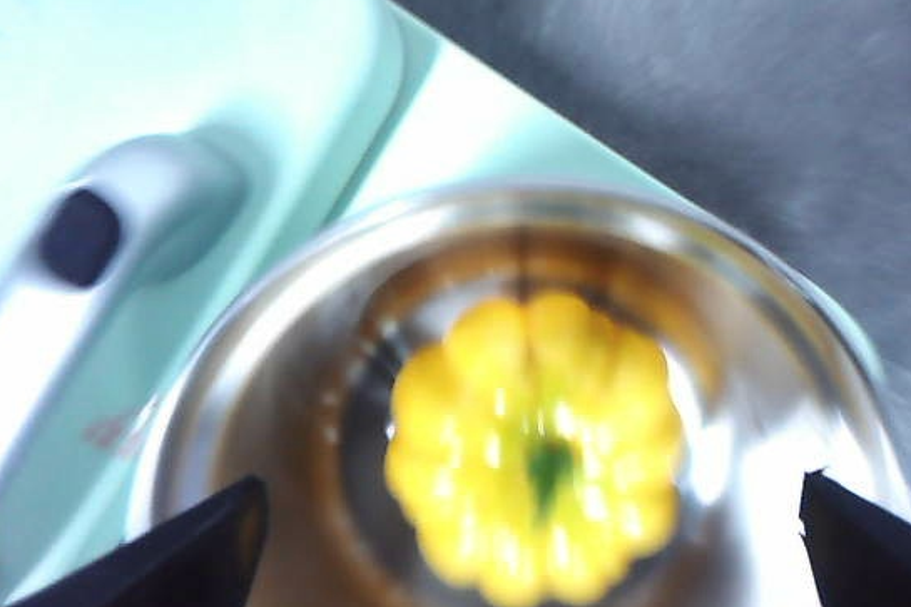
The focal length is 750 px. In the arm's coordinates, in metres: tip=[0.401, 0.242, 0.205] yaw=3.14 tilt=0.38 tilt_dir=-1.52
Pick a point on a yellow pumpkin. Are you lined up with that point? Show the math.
Yellow pumpkin: at (534, 450)
Where the gripper would land: (541, 443)
Offset right in the picture ~ -0.002 m
Offset up in the picture ~ -0.002 m
Picture right, in the arm's axes = (cos(yaw), sin(yaw)) = (cos(3.14), sin(3.14)) = (-1.000, 0.002)
Picture up, in the arm's axes = (-sin(yaw), cos(yaw)) = (-0.002, -1.000)
Move = offset right * picture right + offset up * picture up = -0.002 * (-1.000, 0.002) + (-0.002) * (-0.002, -1.000) = (0.002, 0.002) m
New position = tip + move = (0.401, 0.242) + (0.002, 0.002) = (0.403, 0.244) m
Distance to move = sqrt(0.002**2 + 0.002**2) = 0.003 m
Lined up (within 0.02 m)? 0.003 < 0.02, so yes
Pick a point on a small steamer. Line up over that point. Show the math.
Small steamer: at (234, 403)
Where the gripper would land: (541, 443)
Offset right in the picture ~ -0.063 m
Offset up in the picture ~ 0.012 m
Picture right, in the arm's axes = (cos(yaw), sin(yaw)) = (cos(3.14), sin(3.14)) = (-1.000, 0.002)
Picture up, in the arm's axes = (-sin(yaw), cos(yaw)) = (-0.002, -1.000)
Move = offset right * picture right + offset up * picture up = -0.063 * (-1.000, 0.002) + 0.012 * (-0.002, -1.000) = (0.063, -0.012) m
New position = tip + move = (0.401, 0.242) + (0.063, -0.012) = (0.464, 0.230) m
Distance to move = sqrt(0.063**2 + (-0.012)**2) = 0.064 m
Already lined up (within 0.02 m)? 0.064 >= 0.02, so no
